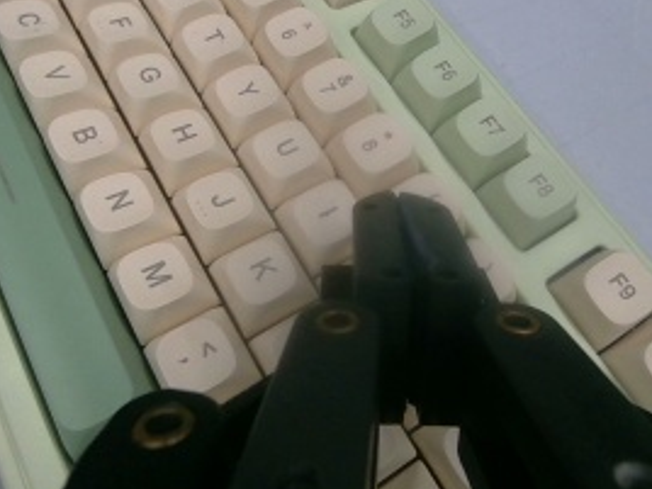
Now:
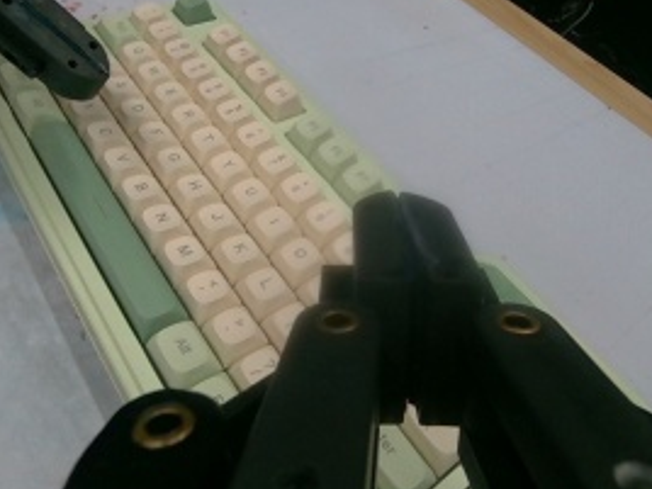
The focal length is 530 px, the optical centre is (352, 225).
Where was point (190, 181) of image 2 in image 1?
[176, 124]
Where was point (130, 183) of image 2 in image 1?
[63, 128]
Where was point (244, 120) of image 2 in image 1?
[280, 3]
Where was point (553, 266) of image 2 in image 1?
out of view
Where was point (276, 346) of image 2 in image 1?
hidden
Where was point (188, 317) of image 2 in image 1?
hidden
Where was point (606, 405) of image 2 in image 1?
on the gripper
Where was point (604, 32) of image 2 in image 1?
out of view
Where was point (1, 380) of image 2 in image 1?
out of view
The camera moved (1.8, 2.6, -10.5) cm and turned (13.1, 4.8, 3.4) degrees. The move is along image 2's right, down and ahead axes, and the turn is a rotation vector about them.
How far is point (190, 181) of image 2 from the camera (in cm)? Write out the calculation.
In image 1: (176, 124)
Lens distortion: small
Without the rotation = (176, 124) rotated by (-13.1, -4.8, -3.4) degrees = (126, 257)
Disparity in y = 257 - 181 = 76 px
Pixels from centre = 257 - 225 = 32 px
Depth = (focal length · move down - pixels from centre · move ahead) / disparity = (530 · 2.6 - 32 · (-10.5)) / 76 = (1378 - (-336)) / 76 = 1714 / 76 = 22.6 cm
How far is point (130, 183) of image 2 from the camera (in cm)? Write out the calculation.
In image 1: (63, 128)
Lens distortion: small
Without the rotation = (63, 128) rotated by (-13.1, -4.8, -3.4) degrees = (5, 268)
Disparity in x = 5 - 130 = -125 px
Pixels from centre = 5 - 352 = -347 px
Depth = (focal length · move right - pixels from centre · move ahead) / disparity = (530 · 1.8 - (-347) · (-10.5)) / (-125) = (954 - 3643.5) / (-125) = -2689.5 / (-125) = 21.5 cm
